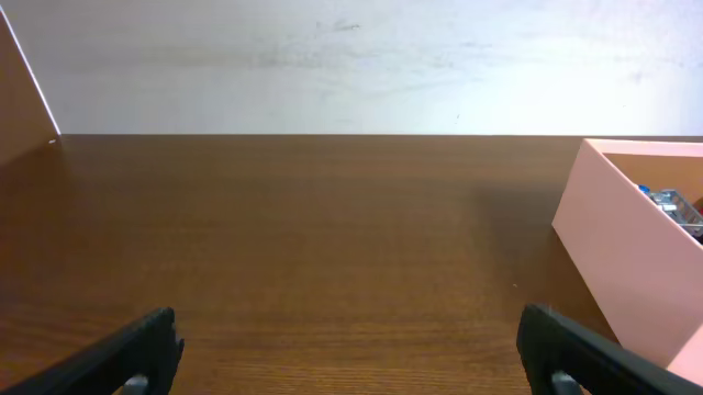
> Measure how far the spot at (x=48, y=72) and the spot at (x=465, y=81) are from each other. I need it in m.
0.679 m
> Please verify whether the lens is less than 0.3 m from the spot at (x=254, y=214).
no
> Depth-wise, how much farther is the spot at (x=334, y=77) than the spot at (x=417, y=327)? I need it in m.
0.285 m
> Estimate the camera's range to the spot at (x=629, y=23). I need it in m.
0.506 m
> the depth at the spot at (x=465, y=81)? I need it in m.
0.561 m
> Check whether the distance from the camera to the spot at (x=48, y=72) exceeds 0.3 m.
yes
